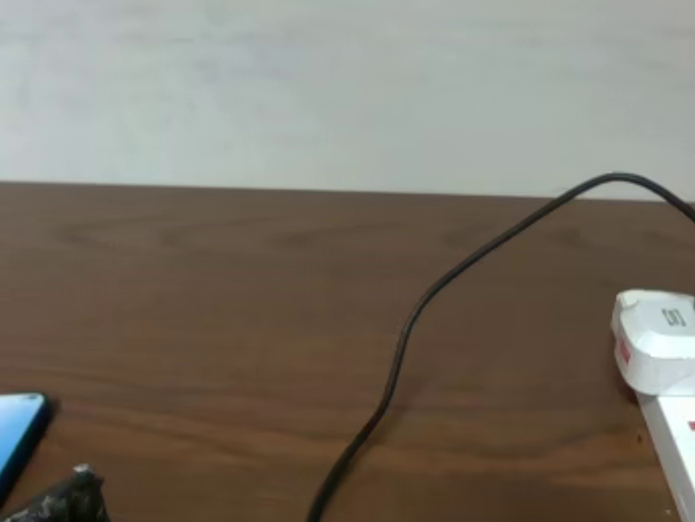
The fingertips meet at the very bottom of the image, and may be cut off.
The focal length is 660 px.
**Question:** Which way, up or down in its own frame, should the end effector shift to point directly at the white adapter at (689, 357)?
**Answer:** down

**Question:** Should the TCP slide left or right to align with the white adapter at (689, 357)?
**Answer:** right

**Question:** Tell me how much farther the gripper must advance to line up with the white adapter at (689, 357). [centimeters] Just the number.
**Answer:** 20.7

